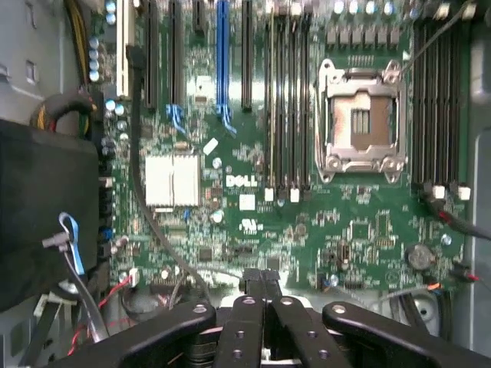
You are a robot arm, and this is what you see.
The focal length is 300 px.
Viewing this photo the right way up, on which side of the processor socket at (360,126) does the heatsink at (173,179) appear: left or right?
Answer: left
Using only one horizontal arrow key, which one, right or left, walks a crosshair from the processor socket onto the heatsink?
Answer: left
